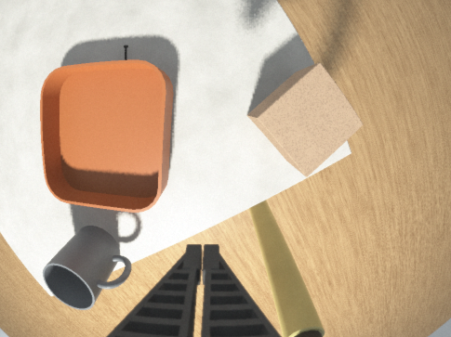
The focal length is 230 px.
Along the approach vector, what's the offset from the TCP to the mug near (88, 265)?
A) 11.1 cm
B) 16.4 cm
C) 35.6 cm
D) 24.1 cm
A)
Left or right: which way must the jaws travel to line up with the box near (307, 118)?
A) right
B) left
A)
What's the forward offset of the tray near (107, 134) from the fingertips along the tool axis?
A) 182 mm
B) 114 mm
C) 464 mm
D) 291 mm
A)
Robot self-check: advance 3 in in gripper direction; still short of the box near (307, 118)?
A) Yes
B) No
A)
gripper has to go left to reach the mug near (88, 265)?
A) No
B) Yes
B)
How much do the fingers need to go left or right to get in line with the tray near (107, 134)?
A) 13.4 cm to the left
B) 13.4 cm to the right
A)
